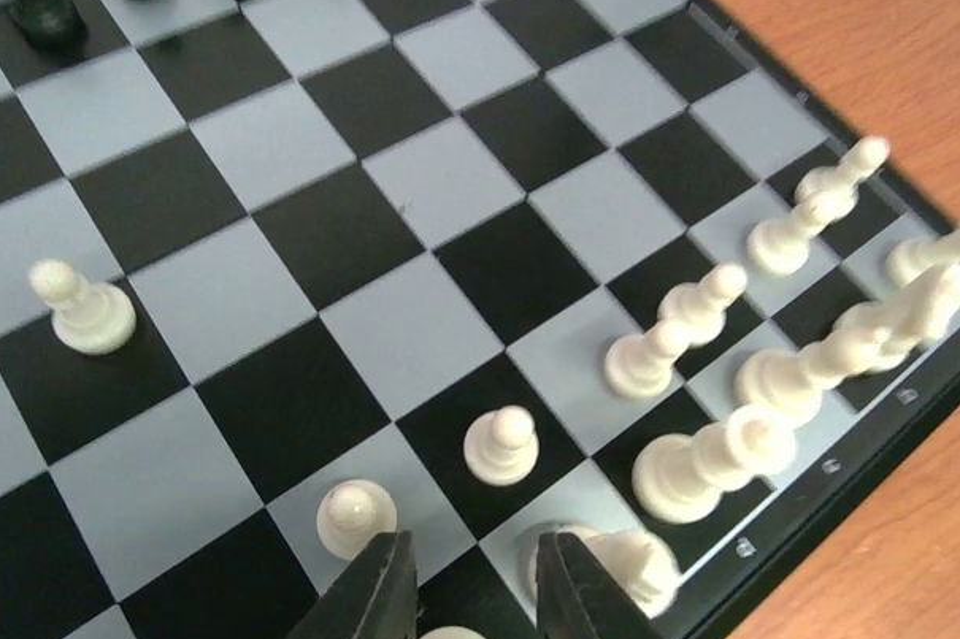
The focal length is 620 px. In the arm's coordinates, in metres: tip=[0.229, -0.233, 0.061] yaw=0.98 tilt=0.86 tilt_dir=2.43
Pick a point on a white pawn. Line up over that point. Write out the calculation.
White pawn: pixel (357, 511)
Spot straight below the gripper: (455, 584)
Offset right in the picture ~ -0.019 m
Offset up in the picture ~ 0.010 m
Picture right, in the arm's axes = (cos(yaw), sin(yaw)) = (cos(0.98), sin(0.98)) = (0.557, 0.830)
Picture up, in the arm's axes = (-sin(yaw), cos(yaw)) = (-0.830, 0.557)
Move = offset right * picture right + offset up * picture up = -0.019 * (0.557, 0.830) + 0.010 * (-0.830, 0.557) = (-0.019, -0.010) m
New position = tip + move = (0.229, -0.233) + (-0.019, -0.010) = (0.210, -0.243) m
Distance to move = sqrt((-0.019)**2 + (-0.010)**2) = 0.021 m
Lined up to begin with (within 0.02 m)? 0.021 >= 0.02, so no
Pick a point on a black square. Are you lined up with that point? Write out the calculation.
Black square: pixel (210, 619)
Spot straight below the gripper: (455, 584)
Offset right in the picture ~ -0.047 m
Offset up in the picture ~ -0.007 m
Picture right, in the arm's axes = (cos(yaw), sin(yaw)) = (cos(0.98), sin(0.98)) = (0.557, 0.830)
Picture up, in the arm's axes = (-sin(yaw), cos(yaw)) = (-0.830, 0.557)
Move = offset right * picture right + offset up * picture up = -0.047 * (0.557, 0.830) + (-0.007) * (-0.830, 0.557) = (-0.020, -0.043) m
New position = tip + move = (0.229, -0.233) + (-0.020, -0.043) = (0.209, -0.276) m
Distance to move = sqrt((-0.020)**2 + (-0.043)**2) = 0.047 m
Lined up (within 0.02 m)? 0.047 >= 0.02, so no
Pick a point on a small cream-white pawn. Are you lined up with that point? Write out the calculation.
Small cream-white pawn: pixel (92, 313)
Spot straight below the gripper: (455, 584)
Offset right in the picture ~ -0.078 m
Offset up in the picture ~ 0.051 m
Picture right, in the arm's axes = (cos(yaw), sin(yaw)) = (cos(0.98), sin(0.98)) = (0.557, 0.830)
Picture up, in the arm's axes = (-sin(yaw), cos(yaw)) = (-0.830, 0.557)
Move = offset right * picture right + offset up * picture up = -0.078 * (0.557, 0.830) + 0.051 * (-0.830, 0.557) = (-0.086, -0.036) m
New position = tip + move = (0.229, -0.233) + (-0.086, -0.036) = (0.143, -0.269) m
Distance to move = sqrt((-0.086)**2 + (-0.036)**2) = 0.093 m
Lined up (within 0.02 m)? 0.093 >= 0.02, so no
